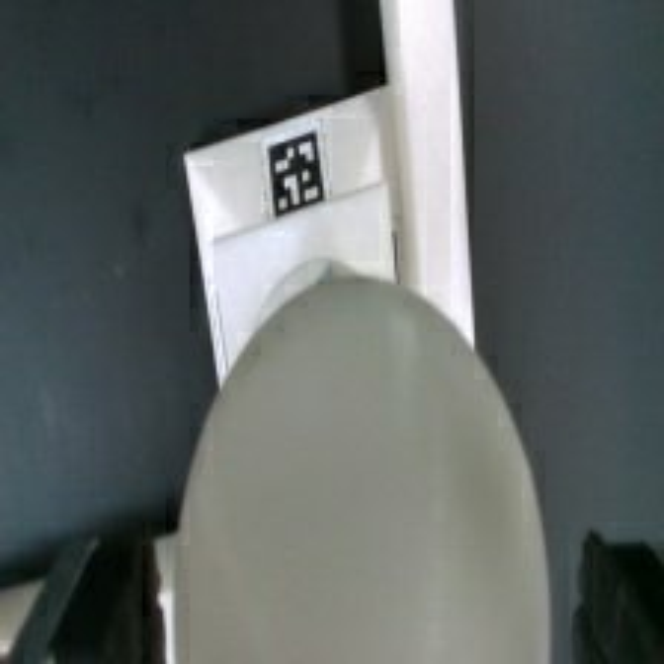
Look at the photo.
Looking at this photo, what's the depth of the surface at (48,529) in millimeters?

214

Taking 30 mm as the threshold, is the surface at (327,558) beyond it from the camera?

Yes

In this photo, does the surface at (99,475) lie less than 380 mm from the point the shot was taken from?

Yes

Please compute the straight-line distance between the surface at (327,558) and the surface at (99,475). (in millimeters)

177

The surface at (609,386) or the surface at (327,635): which one is farther away from the camera?

surface at (609,386)

distance camera the surface at (60,220)
(in millimeters)

196

